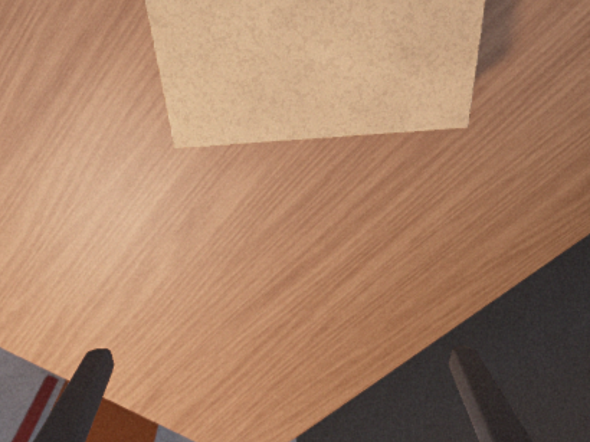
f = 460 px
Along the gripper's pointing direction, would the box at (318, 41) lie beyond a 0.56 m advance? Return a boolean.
False
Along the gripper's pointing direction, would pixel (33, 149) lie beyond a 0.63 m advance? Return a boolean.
False
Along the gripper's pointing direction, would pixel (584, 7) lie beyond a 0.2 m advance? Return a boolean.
True
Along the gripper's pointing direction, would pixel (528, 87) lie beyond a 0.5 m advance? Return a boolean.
False
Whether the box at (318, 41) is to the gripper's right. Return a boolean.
True
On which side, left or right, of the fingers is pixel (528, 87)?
Right
